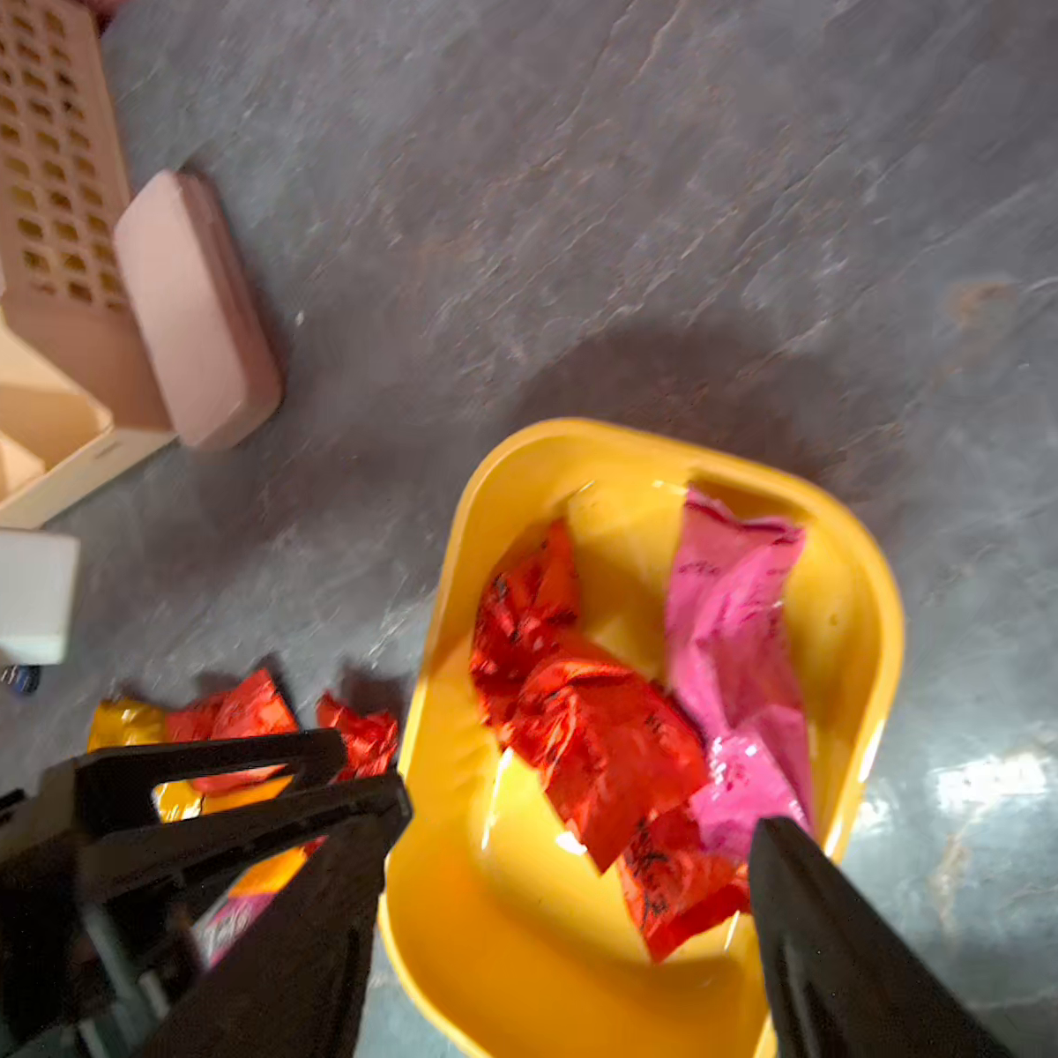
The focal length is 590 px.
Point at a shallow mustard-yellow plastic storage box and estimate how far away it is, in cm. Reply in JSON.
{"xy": [510, 935], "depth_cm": 29.8}
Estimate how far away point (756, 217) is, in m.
0.256
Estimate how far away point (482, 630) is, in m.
0.256
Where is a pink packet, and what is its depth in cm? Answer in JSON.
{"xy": [728, 644], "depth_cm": 21.4}
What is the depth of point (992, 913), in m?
0.225
